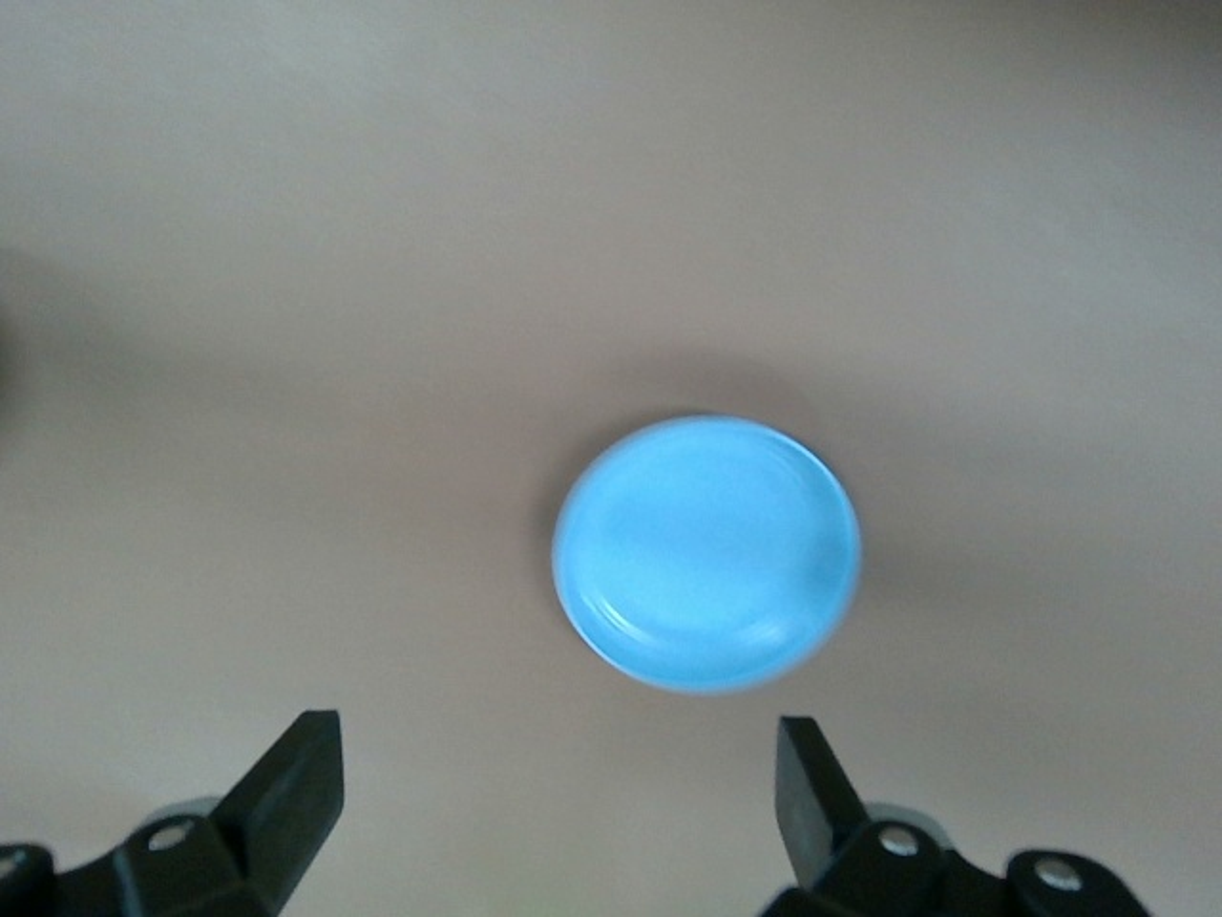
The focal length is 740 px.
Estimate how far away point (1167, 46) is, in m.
0.413
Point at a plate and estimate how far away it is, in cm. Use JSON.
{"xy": [707, 549], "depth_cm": 51.0}
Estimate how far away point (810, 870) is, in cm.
12.1
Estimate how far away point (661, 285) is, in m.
0.455
